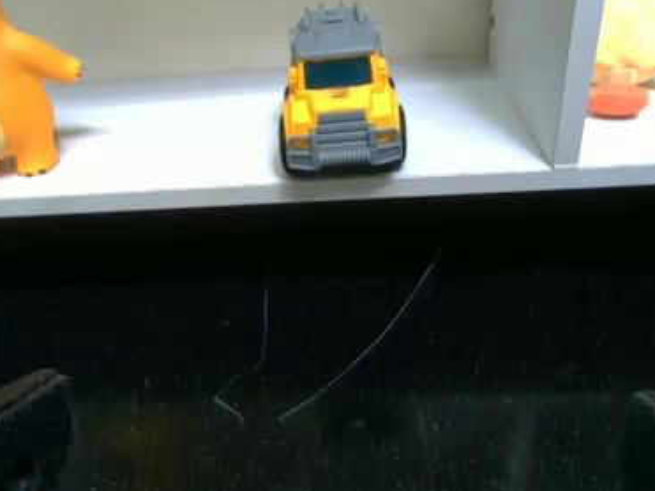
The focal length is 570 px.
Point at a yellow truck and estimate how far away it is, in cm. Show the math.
Location: (341, 131)
Edge pixels: (334, 8), (345, 172)
Size in the image = √((345 - 334)² + (172 - 8)²) = 164 px
Real size ≈ 8.3 cm
Distance from the camera = focal length × real size / size in the image = 570 × 8.3 / 164 = 28.8 cm
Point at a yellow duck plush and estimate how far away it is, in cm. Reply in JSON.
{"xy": [643, 11], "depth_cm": 32.0}
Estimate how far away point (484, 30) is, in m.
0.429
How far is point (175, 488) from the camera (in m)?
0.259
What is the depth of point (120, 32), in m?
0.451
